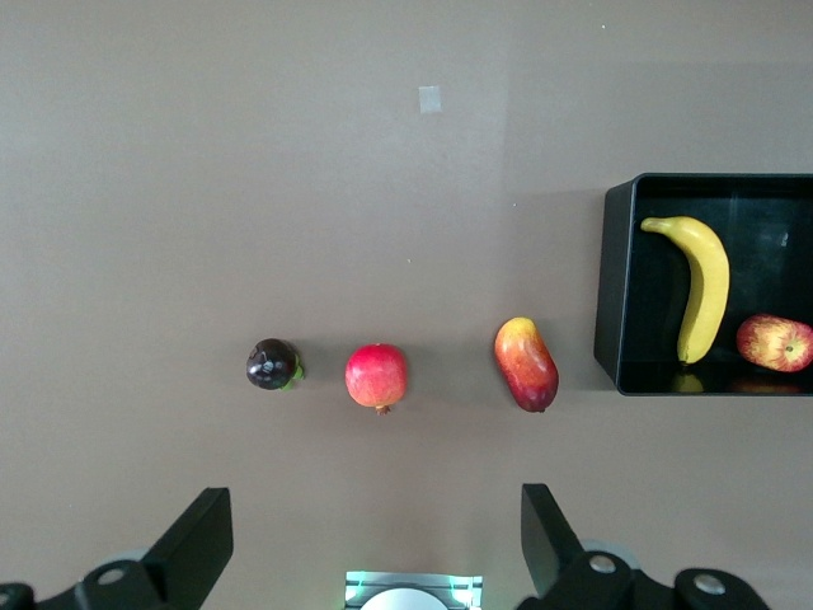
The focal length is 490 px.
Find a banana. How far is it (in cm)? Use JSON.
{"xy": [692, 235], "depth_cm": 58.0}
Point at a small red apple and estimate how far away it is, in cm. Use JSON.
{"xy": [771, 342], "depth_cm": 57.7}
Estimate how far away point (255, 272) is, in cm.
62.3
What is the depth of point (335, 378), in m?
0.650
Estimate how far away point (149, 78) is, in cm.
57.9
